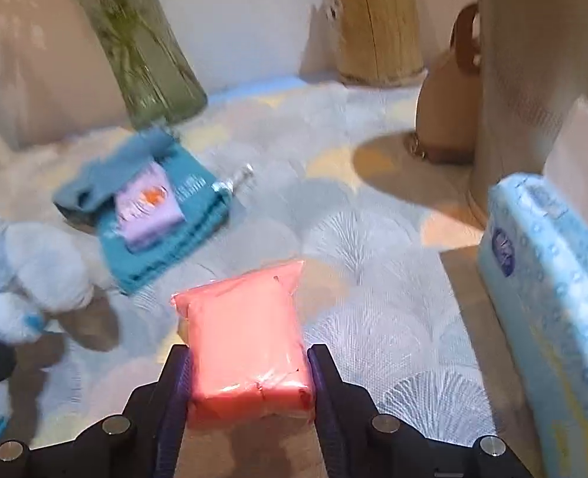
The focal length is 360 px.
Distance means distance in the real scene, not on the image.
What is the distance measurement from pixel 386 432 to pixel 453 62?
0.630 ft

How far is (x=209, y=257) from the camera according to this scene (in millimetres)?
201

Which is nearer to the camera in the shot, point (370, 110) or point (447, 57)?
point (447, 57)

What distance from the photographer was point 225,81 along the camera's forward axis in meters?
0.412

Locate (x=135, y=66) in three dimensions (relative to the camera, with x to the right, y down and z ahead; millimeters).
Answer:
(-165, -191, 337)

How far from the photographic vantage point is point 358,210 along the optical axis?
0.203m

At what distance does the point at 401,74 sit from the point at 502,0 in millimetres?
209

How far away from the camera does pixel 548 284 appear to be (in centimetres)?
9.4

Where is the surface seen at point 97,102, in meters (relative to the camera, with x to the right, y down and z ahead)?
(-0.270, -0.199, 0.436)

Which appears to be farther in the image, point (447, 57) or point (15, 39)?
point (15, 39)

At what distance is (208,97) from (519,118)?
368 mm

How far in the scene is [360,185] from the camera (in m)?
0.217

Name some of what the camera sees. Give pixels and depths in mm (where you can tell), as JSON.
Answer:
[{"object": "folded teal towel", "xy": [176, 222], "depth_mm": 207}, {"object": "pink soft pack", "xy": [243, 346], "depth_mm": 100}, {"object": "blue tissue pack", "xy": [559, 346]}, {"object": "glass vase", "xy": [147, 45]}]

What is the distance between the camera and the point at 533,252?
102 millimetres

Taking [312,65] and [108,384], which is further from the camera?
[312,65]

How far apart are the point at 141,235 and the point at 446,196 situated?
7.06 inches

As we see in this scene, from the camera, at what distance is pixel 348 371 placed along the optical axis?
0.449 feet

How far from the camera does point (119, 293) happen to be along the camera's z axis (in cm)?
19.4
